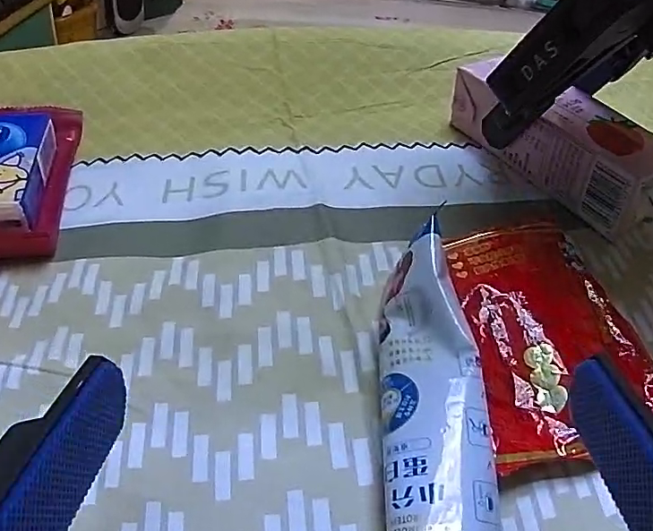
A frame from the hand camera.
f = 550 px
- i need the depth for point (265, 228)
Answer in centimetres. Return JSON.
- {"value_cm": 23}
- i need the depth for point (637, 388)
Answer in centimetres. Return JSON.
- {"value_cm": 17}
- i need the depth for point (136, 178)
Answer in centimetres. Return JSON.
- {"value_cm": 25}
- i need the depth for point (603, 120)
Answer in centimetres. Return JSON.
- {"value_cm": 24}
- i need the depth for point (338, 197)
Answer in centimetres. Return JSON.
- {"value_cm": 25}
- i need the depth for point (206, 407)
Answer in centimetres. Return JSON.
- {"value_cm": 17}
